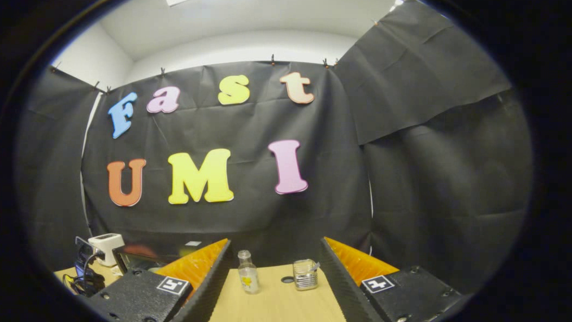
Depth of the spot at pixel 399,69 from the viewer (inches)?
Close to 22.9 inches.
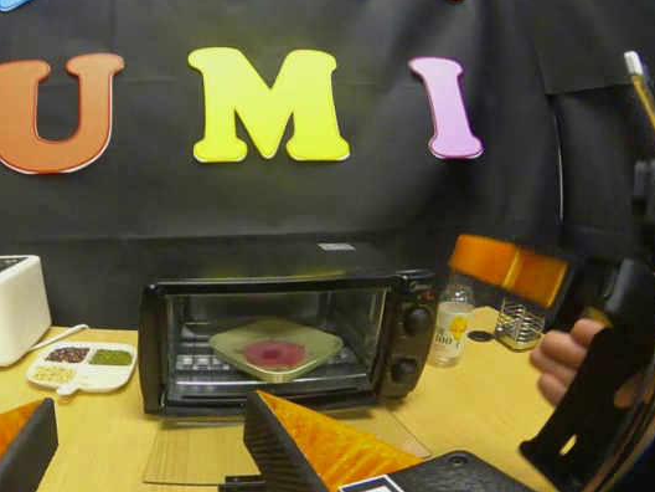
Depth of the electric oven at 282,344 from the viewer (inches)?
Close to 19.6 inches.
